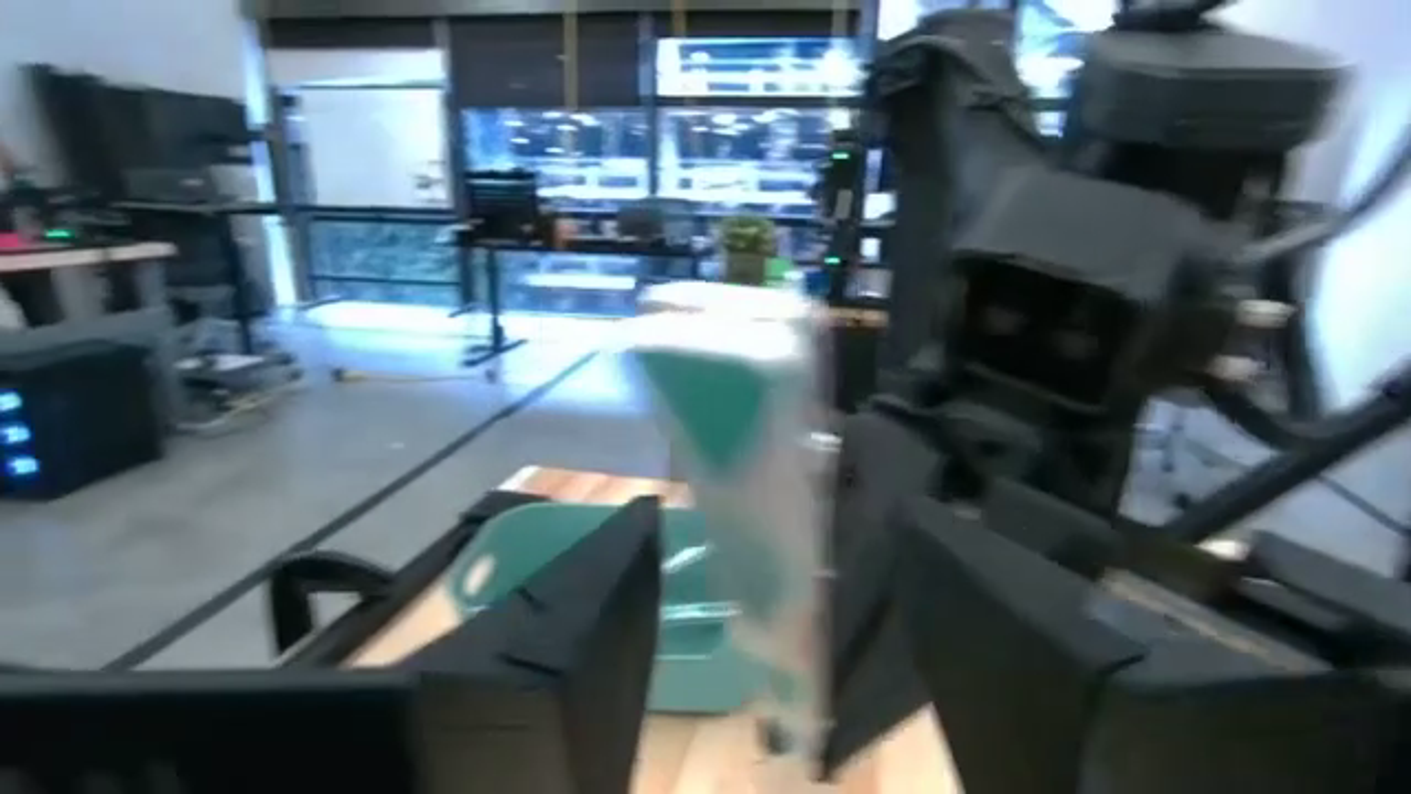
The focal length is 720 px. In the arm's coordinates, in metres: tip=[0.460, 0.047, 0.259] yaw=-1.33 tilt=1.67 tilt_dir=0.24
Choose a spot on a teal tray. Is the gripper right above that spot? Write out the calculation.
Teal tray: at (708, 680)
Where the gripper would land: (774, 595)
Gap right in the image: about -0.007 m
Gap up in the image: about 0.267 m (as if seen from straight overhead; perspective puts the point's pixel below the landing spot)
Image right, in the arm's axes = (cos(yaw), sin(yaw)) = (cos(-1.33), sin(-1.33)) = (0.238, -0.971)
Image up, in the arm's axes = (-sin(yaw), cos(yaw)) = (0.971, 0.238)
Move = gap right * image right + gap up * image up = -0.007 * (0.238, -0.971) + 0.267 * (0.971, 0.238) = (0.258, 0.070) m
Goal = tip + move = (0.460, 0.047) + (0.258, 0.070) = (0.718, 0.117) m
Distance to move = sqrt(0.258^2 + 0.070^2) = 0.267 m
Lined up (within 0.02 m)? 0.267 >= 0.02, so no
